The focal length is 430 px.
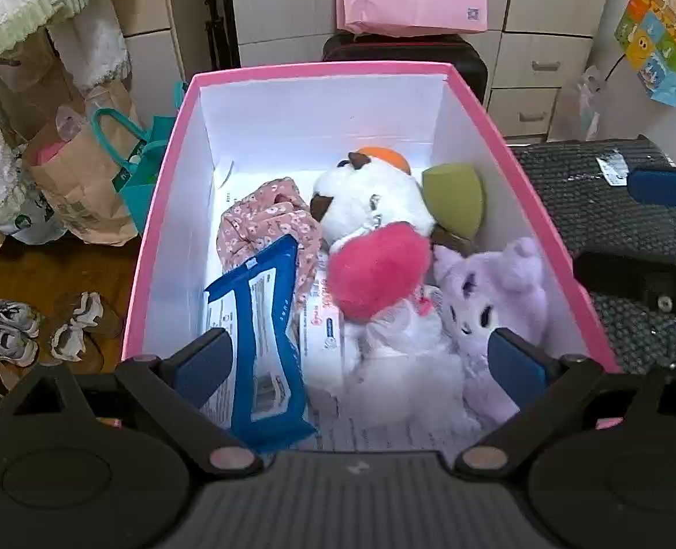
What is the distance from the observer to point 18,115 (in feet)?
3.051

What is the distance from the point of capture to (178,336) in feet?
0.744

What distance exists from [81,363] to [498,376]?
1.086 m

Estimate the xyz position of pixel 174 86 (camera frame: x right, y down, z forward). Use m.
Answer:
(-0.460, -0.508, 1.050)

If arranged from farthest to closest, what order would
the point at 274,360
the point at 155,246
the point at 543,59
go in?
1. the point at 543,59
2. the point at 274,360
3. the point at 155,246

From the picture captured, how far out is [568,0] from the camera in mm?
883

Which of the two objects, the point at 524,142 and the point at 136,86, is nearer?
the point at 136,86

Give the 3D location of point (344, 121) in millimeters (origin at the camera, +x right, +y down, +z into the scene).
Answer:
(4, -125, 336)

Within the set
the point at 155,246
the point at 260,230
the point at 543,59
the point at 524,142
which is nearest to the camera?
the point at 155,246

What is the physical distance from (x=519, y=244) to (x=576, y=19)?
1.188 metres

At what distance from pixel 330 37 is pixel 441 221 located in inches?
32.69

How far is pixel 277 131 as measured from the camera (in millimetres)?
339

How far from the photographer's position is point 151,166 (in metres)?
0.912

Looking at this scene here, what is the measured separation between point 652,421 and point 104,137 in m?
1.010

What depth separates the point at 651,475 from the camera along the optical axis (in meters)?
0.048

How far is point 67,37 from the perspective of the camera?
2.471ft

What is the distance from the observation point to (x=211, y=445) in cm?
6.7

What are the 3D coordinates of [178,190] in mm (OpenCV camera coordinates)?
(-98, -50, 249)

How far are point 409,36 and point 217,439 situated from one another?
93.6cm

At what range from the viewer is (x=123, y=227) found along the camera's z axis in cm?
96.1

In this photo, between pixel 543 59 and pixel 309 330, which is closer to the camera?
pixel 309 330

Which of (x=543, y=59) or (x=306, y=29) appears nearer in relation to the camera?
(x=306, y=29)

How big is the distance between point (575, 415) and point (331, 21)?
1020 mm
